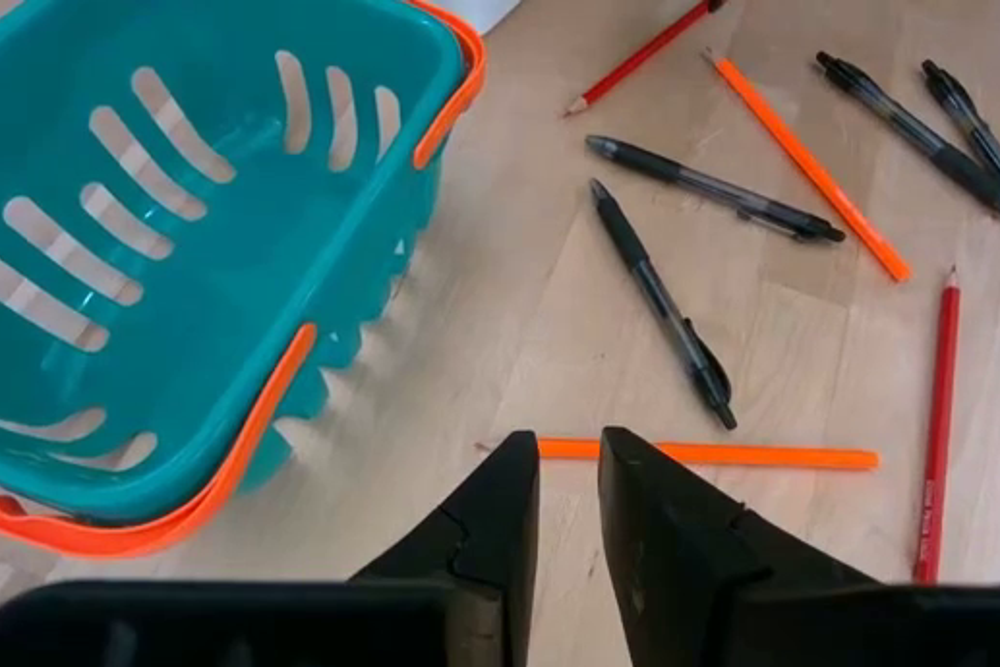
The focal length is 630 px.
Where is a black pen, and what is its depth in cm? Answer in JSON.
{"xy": [705, 368], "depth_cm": 28.2}
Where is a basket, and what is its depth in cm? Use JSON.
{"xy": [140, 229], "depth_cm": 29.9}
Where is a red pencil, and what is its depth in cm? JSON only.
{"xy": [948, 316], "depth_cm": 29.9}
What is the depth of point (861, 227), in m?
0.316
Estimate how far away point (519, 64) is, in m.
0.360
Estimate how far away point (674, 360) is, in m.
0.290
